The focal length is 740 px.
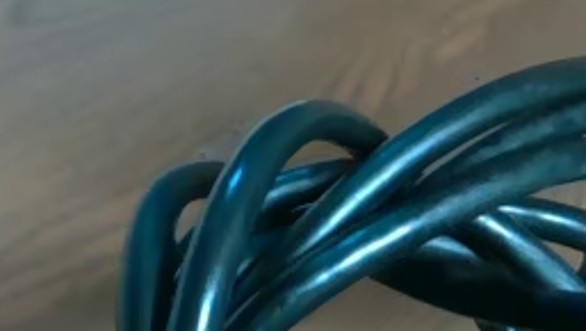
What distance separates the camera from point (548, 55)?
0.77 metres

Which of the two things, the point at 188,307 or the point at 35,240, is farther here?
the point at 35,240

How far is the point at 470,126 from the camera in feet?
0.36

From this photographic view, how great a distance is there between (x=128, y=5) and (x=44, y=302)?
1.083 ft

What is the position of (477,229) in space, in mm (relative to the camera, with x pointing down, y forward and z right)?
(9, 110, 25)

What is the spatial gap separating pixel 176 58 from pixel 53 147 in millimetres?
153

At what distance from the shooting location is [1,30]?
1.942ft

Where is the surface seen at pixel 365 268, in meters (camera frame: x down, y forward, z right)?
(0.013, 0.098, 0.009)

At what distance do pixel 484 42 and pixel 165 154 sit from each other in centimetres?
36.9

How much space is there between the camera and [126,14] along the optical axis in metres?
0.65

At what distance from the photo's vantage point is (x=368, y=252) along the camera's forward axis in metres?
0.10

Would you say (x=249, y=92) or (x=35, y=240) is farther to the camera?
(x=249, y=92)

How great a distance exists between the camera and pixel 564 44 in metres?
0.79

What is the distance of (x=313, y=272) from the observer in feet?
0.31

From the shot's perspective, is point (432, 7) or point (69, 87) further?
point (432, 7)

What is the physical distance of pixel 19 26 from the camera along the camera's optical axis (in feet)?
1.98

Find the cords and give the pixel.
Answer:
(450, 208)
